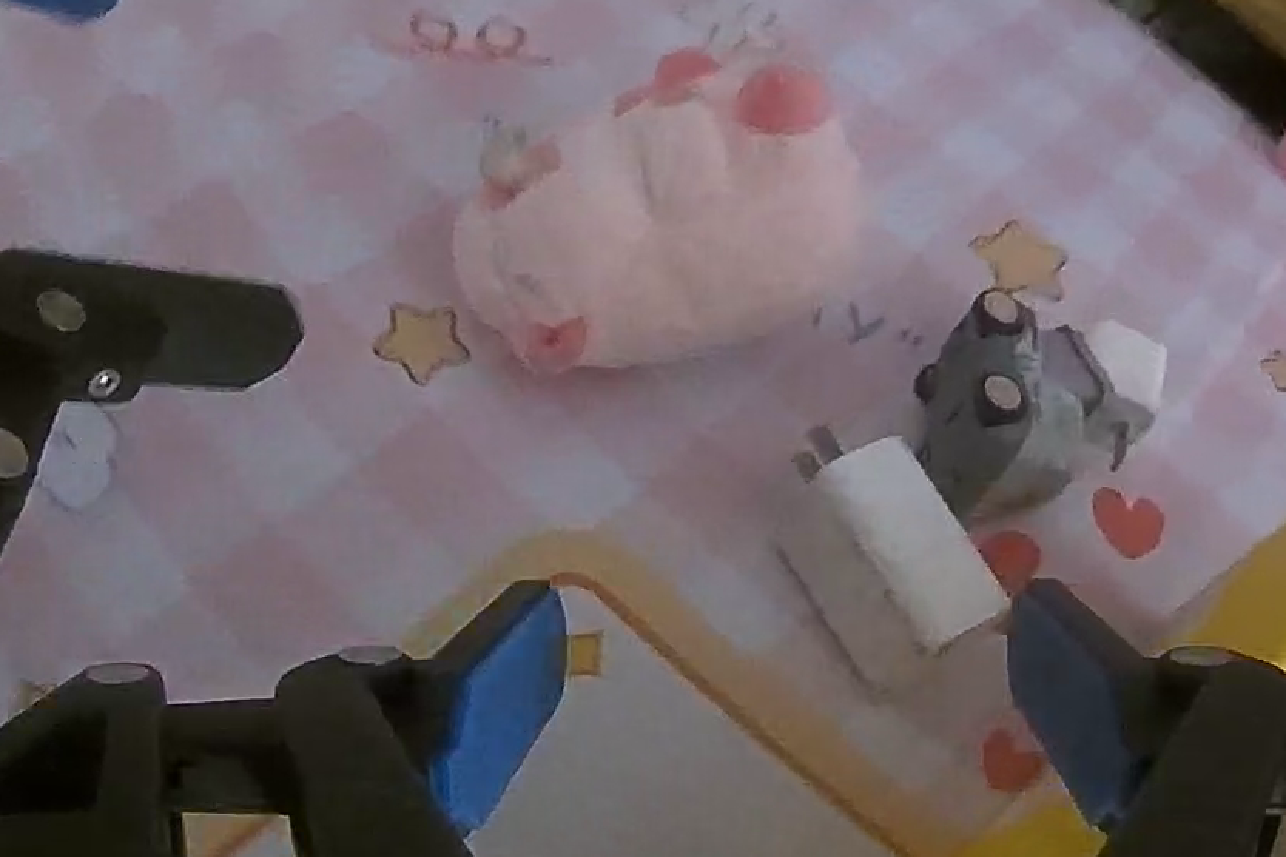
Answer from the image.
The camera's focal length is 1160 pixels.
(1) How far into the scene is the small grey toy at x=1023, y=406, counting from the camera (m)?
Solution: 0.299
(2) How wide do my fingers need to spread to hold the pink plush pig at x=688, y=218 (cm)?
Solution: 6.7
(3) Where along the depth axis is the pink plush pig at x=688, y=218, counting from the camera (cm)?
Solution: 28.0
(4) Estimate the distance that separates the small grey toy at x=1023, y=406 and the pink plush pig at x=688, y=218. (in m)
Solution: 0.100
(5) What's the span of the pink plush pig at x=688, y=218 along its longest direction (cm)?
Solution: 10.3
